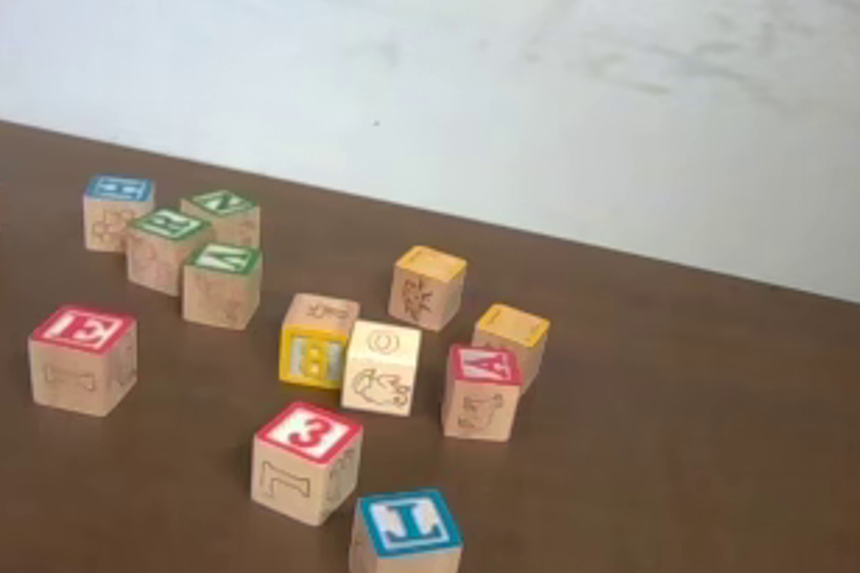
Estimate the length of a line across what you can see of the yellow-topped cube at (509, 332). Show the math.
Actual size ~ 3.5 cm
Opposite edges: (487, 312), (539, 359)
Size in pixels = sqrt((539 - 487)**2 + (359 - 312)**2) = 70 px
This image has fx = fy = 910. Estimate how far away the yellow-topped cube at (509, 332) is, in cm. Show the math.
Depth = focal length * actual size / size in pixels = 910 * 3.5 / 70 = 45.5 cm
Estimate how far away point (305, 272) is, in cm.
50.7
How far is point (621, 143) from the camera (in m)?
0.594
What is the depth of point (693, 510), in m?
0.403
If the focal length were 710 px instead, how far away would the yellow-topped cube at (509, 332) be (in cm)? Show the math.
Depth = focal length * actual size / size in pixels = 710 * 3.5 / 70 = 35.5 cm
